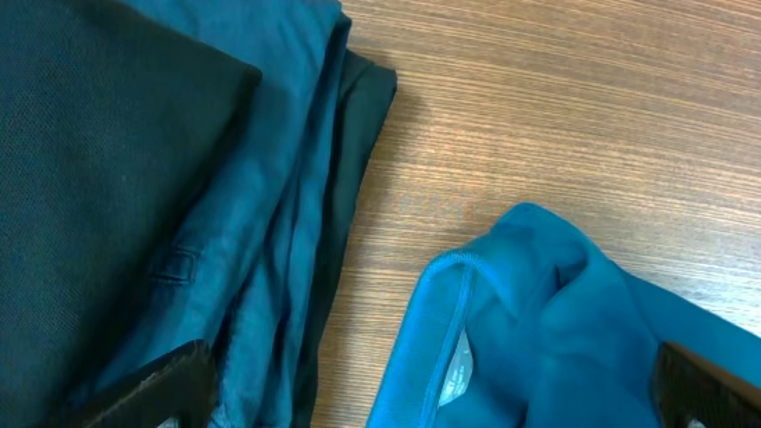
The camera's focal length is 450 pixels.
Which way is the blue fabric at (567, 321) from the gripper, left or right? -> My answer: right.
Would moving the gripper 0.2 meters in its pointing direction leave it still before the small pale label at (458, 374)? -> nope
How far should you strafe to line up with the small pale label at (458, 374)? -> Estimate: 1.4 centimeters to the right.
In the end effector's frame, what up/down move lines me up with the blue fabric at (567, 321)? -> Move 9.8 centimeters down.
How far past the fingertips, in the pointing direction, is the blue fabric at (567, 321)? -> Approximately 12.8 centimeters.
